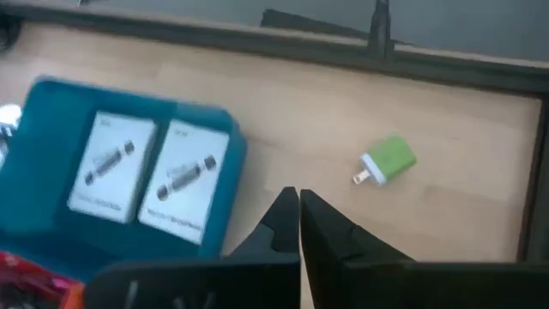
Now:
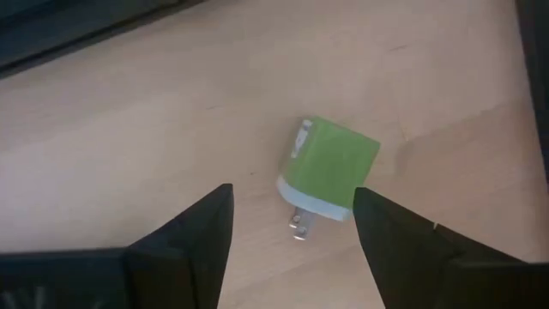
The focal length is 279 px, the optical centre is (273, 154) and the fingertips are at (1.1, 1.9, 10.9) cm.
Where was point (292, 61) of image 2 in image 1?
[400, 114]
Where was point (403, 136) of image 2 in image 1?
[432, 182]
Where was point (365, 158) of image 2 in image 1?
[407, 161]
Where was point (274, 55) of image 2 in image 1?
[393, 107]
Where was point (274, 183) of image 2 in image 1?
[358, 156]
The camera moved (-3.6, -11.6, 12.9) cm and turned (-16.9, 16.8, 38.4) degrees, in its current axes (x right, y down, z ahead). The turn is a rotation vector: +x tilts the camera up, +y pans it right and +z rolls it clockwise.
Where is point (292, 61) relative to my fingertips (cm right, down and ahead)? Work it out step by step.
Match in image 1: (400, 114)
Lens distortion: small
Without the rotation = (400, 114) rotated by (16.9, -16.8, -38.4) degrees = (244, -15)
Shift in y = -15 − 61 = -76 px
Pixels from centre = -15 − 154 = -169 px
Depth = (focal length × move down − pixels from centre × move ahead) ÷ shift = (279 × (-11.6) − (-169) × 12.9) ÷ (-76) = (-3236.4 − (-2180.1)) ÷ (-76) = -1056.3 ÷ (-76) = 13.9 cm
Right of the camera = (x − centre x) × depth ÷ focal length = (292 − 273) × 13.9 ÷ 279 = 0.9 cm
Down from the camera = (y − centre y) × depth ÷ focal length = (61 − 154) × 13.9 ÷ 279 = -4.6 cm
Offset = (right, down, depth) − fingertips = (0.9, -4.6, 13.9) − (1.1, 1.9, 10.9) = (-0.2, -6.5, 3.0) cm
Would the fingertips close on that exact spot? no
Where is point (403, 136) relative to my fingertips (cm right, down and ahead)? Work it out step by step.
Match in image 1: (432, 182)
Lens distortion: small
Without the rotation = (432, 182) rotated by (16.9, -16.8, -38.4) degrees = (306, 31)
Shift in y = 31 − 136 = -105 px
Pixels from centre = 31 − 154 = -123 px
Depth = (focal length × move down − pixels from centre × move ahead) ÷ shift = (279 × (-11.6) − (-123) × 12.9) ÷ (-105) = (-3236.4 − (-1586.7)) ÷ (-105) = -1649.7 ÷ (-105) = 15.7 cm
Right of the camera = (x − centre x) × depth ÷ focal length = (403 − 273) × 15.7 ÷ 279 = 7.3 cm
Down from the camera = (y − centre y) × depth ÷ focal length = (136 − 154) × 15.7 ÷ 279 = -1.0 cm
Offset = (right, down, depth) − fingertips = (7.3, -1.0, 15.7) − (1.1, 1.9, 10.9) = (6.2, -2.9, 4.8) cm
Would the fingertips close on that exact spot? no
